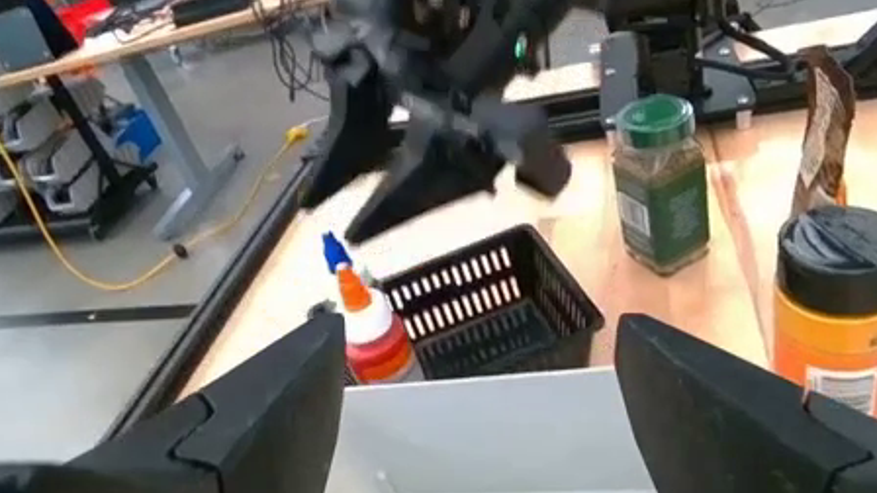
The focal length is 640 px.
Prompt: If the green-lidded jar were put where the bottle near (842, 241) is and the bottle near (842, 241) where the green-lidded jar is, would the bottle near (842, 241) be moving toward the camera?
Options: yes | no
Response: no

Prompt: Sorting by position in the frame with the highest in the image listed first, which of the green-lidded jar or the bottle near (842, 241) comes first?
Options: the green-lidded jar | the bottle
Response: the green-lidded jar

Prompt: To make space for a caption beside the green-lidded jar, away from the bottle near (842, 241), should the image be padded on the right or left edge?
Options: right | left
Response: left

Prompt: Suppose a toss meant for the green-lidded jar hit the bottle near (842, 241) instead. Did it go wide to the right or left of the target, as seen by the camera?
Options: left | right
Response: right

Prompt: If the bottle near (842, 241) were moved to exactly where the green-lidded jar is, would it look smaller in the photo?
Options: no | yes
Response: yes

